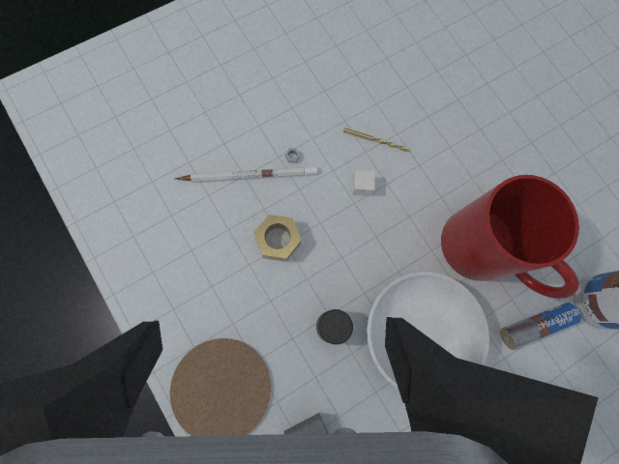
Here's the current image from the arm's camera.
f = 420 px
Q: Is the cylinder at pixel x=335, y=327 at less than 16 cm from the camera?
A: no
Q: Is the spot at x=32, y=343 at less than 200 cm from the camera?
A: yes
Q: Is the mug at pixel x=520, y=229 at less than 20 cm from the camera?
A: no
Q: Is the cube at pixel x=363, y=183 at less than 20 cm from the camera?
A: no
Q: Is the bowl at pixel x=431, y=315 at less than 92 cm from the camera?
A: yes
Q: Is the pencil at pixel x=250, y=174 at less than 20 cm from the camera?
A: no
